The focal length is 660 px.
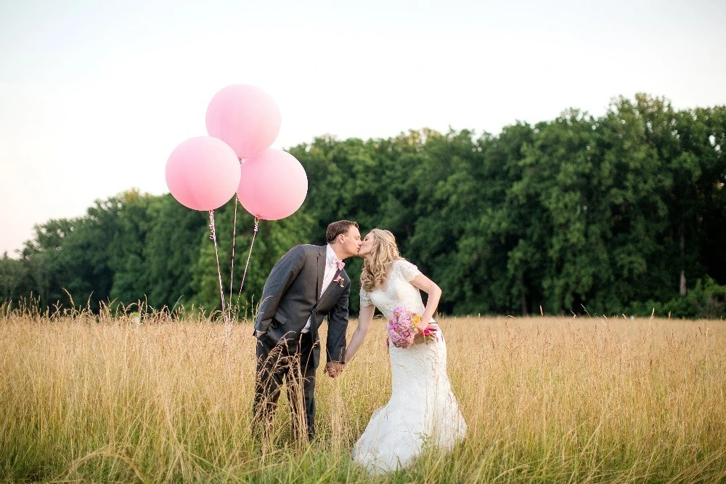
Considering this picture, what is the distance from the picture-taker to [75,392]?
5305 mm

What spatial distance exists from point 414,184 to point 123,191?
29156mm

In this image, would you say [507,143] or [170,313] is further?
[507,143]

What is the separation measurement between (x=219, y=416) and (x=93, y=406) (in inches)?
44.7

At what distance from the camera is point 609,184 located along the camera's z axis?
2686 cm

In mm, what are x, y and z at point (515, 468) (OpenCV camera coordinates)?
(1033, 1537, 4457)

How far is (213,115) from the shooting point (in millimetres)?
7074

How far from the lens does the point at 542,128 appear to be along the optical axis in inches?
1204

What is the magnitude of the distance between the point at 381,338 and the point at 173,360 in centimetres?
374

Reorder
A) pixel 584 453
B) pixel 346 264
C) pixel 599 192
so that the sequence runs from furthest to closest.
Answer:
pixel 346 264 → pixel 599 192 → pixel 584 453

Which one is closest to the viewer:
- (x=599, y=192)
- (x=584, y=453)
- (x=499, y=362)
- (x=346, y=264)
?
(x=584, y=453)

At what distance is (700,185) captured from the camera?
1122 inches

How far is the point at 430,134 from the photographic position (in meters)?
39.9

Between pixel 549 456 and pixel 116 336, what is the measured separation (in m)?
4.03

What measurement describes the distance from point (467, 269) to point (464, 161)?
581 cm

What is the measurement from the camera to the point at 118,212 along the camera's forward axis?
167ft

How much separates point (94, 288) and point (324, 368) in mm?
44575

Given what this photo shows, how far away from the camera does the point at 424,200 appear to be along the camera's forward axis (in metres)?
34.4

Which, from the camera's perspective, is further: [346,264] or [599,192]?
[346,264]

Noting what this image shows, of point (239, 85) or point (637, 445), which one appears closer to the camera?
point (637, 445)

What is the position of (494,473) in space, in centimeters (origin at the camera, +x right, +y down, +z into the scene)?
(94, 165, 468)

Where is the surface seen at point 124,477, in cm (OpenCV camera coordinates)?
(-165, 163, 455)

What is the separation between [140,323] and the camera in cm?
695
